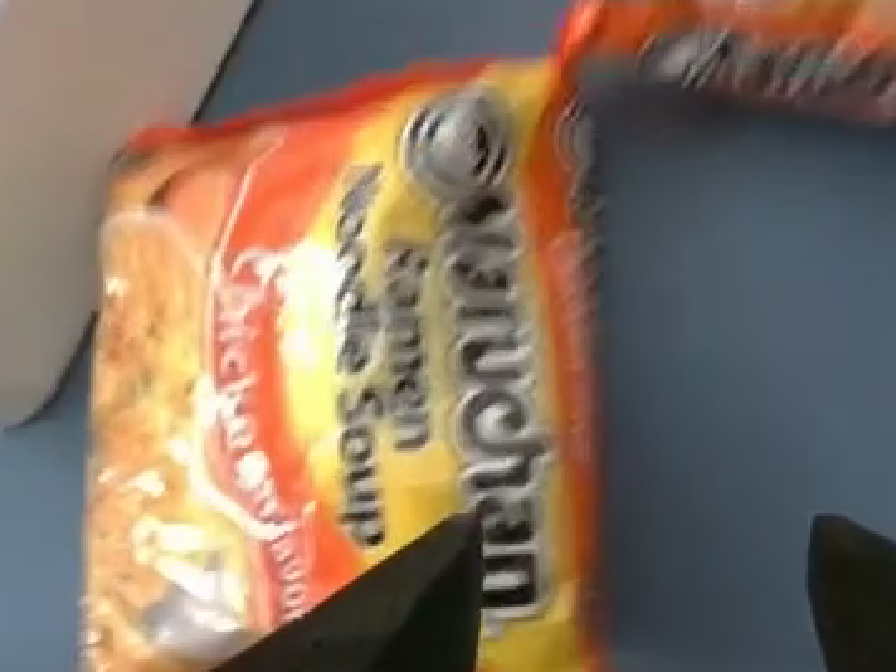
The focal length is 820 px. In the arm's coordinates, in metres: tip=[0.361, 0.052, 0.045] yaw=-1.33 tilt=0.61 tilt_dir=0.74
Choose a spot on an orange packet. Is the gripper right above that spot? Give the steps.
Orange packet: at (346, 373)
Spot straight below the gripper: (710, 550)
Gap right in the picture ≈ -0.056 m
Gap up in the picture ≈ 0.030 m
Picture right, in the arm's axes = (cos(yaw), sin(yaw)) = (cos(-1.33), sin(-1.33)) = (0.238, -0.971)
Picture up, in the arm's axes = (-sin(yaw), cos(yaw)) = (0.971, 0.238)
Move = gap right × picture right + gap up × picture up = -0.056 × (0.238, -0.971) + 0.030 × (0.971, 0.238) = (0.016, 0.062) m
Target = tip + move = (0.361, 0.052) + (0.016, 0.062) = (0.377, 0.114) m
Length of the move = √(0.016² + 0.062²) = 0.064 m
Lined up (within 0.02 m)? 0.064 ≥ 0.02, so no
